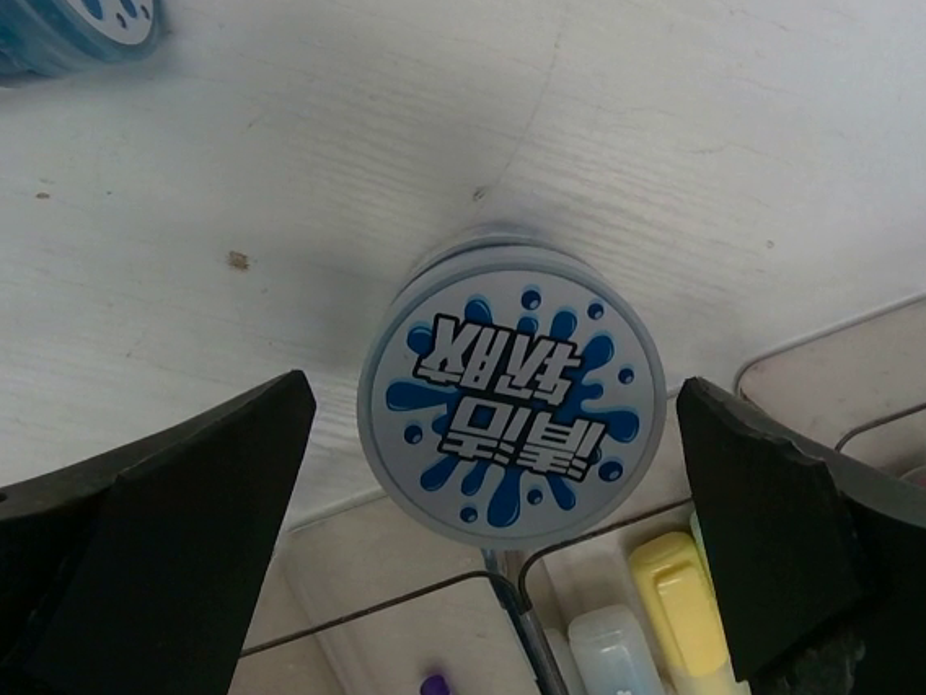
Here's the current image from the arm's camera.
sideways offset the blue splash lid at pixel (511, 403) vs gripper
No need to be exact.
right: 4 millimetres
